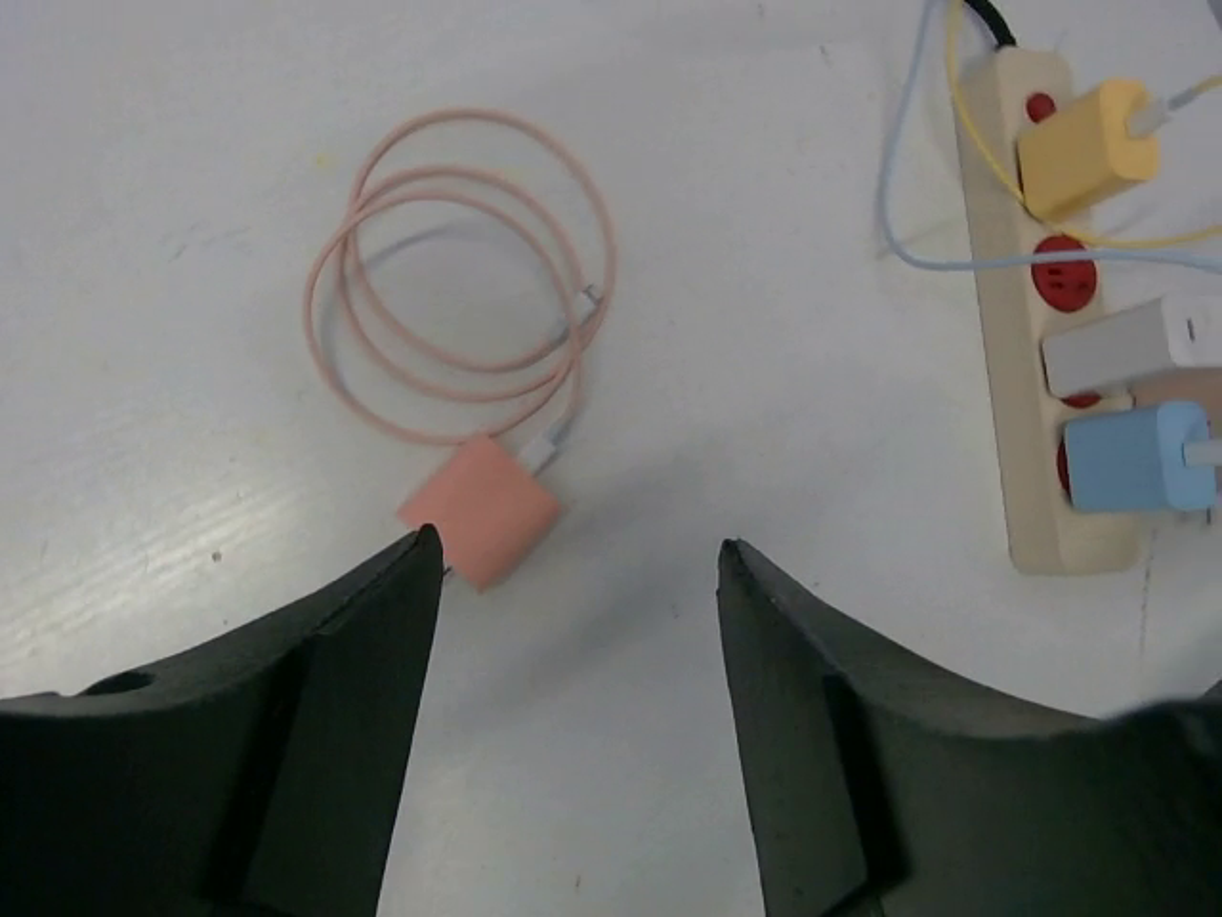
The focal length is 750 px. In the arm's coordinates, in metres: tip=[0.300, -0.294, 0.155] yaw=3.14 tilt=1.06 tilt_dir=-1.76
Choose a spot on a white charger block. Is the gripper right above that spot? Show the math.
White charger block: at (1173, 333)
Where the gripper would land: (488, 561)
Gap right in the image ~ 0.246 m
Gap up in the image ~ 0.087 m
Image right, in the arm's axes = (cos(yaw), sin(yaw)) = (cos(3.14), sin(3.14)) = (-1.000, 0.002)
Image up, in the arm's axes = (-sin(yaw), cos(yaw)) = (-0.002, -1.000)
Move = gap right * image right + gap up * image up = 0.246 * (-1.000, 0.002) + 0.087 * (-0.002, -1.000) = (-0.246, -0.087) m
Goal = tip + move = (0.300, -0.294) + (-0.246, -0.087) = (0.054, -0.381) m
Length of the move = sqrt((-0.246)**2 + (-0.087)**2) = 0.261 m
Lined up (within 0.02 m)? 0.261 >= 0.02, so no
